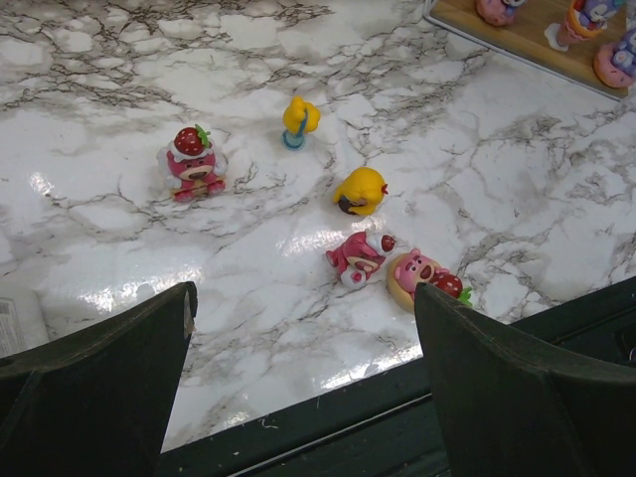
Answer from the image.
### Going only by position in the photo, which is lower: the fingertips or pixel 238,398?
Pixel 238,398.

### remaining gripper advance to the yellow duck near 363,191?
16.4 cm.

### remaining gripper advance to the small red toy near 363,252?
11.7 cm.

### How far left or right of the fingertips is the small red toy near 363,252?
Right: 4.1 cm.

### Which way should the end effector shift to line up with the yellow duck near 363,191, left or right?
Right.

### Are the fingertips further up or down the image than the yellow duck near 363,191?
Down.

